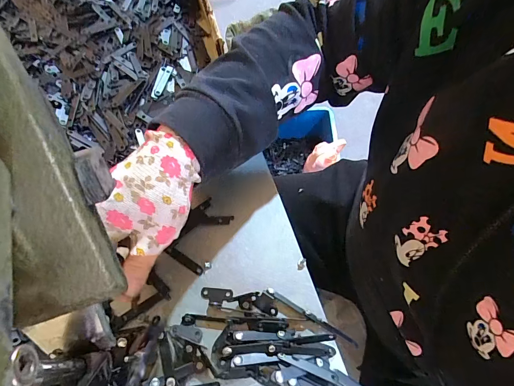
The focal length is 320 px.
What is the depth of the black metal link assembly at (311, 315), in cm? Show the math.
Edges: (265, 290), (358, 347)
Physical size ≈ 9.8 cm
Apparent size = √((358 − 265)² + (347 − 290)²) = 109 px
Distance from the camera = focal length × physical size ÷ apparent size = 320 × 9.8 ÷ 109 = 28.8 cm
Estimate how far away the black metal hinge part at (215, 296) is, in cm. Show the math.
Edges: (200, 295), (233, 298)
Physical size ≈ 3.0 cm
Apparent size = √((233 − 200)² + (298 − 295)²) = 33 px
Distance from the camera = focal length × physical size ÷ apparent size = 320 × 3.0 ÷ 33 = 29.1 cm
